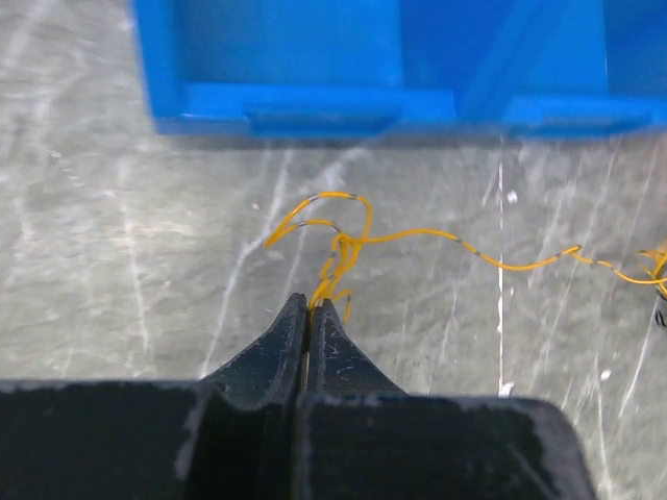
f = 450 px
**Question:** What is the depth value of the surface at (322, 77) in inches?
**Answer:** 10.1

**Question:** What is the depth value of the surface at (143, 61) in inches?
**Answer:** 6.4

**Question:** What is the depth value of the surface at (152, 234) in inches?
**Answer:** 9.2

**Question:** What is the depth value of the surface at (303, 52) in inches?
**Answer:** 10.0

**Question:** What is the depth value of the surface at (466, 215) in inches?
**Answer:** 11.1

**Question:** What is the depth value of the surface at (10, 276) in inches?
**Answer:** 8.6

